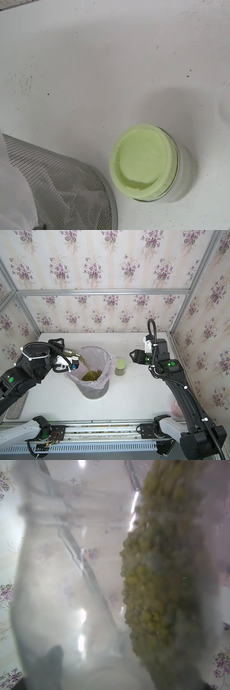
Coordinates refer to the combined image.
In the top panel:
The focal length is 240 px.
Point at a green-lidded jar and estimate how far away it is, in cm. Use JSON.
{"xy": [144, 161], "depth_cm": 27.7}
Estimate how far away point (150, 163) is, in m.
0.27
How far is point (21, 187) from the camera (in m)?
0.20
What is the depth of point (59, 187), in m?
0.30
